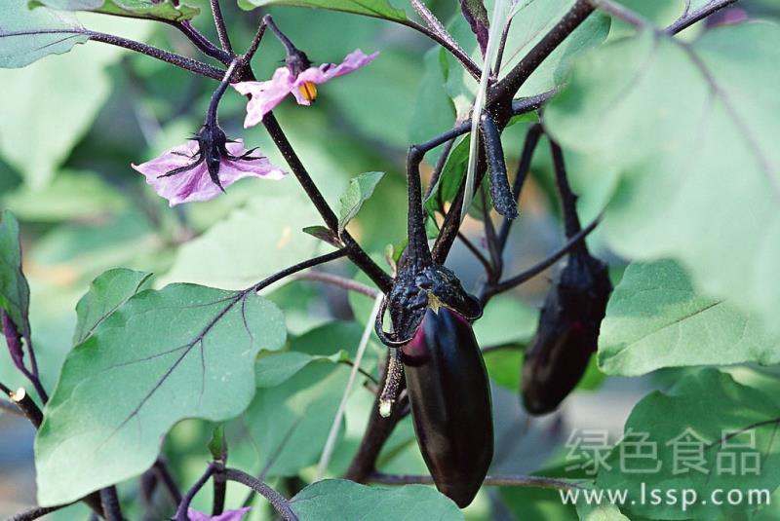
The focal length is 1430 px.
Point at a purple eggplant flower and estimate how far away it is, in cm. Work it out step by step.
Location: (205, 168)
Edges: (135, 168), (267, 159)
Span in pixels = √((267 - 135)² + (168 - 159)²) = 132 px
Real span ≈ 4.6 cm
Depth = focal length × real span / span in pixels = 1430 × 4.6 / 132 = 49.8 cm
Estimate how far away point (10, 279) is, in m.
0.555
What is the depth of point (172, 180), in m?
0.501
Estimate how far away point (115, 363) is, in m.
0.477
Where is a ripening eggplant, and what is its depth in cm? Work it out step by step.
Location: (437, 363)
Edges: (410, 150), (463, 506)
Span in pixels = √((463 - 410)² + (506 - 150)²) = 360 px
Real span ≈ 12.2 cm
Depth = focal length × real span / span in pixels = 1430 × 12.2 / 360 = 48.5 cm
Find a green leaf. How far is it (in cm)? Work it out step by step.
Location: (150, 382)
Edges: (37, 471), (259, 296)
Span in pixels = √((259 - 37)² + (471 - 296)²) = 283 px
Real span ≈ 9.4 cm
Depth = focal length × real span / span in pixels = 1430 × 9.4 / 283 = 47.5 cm
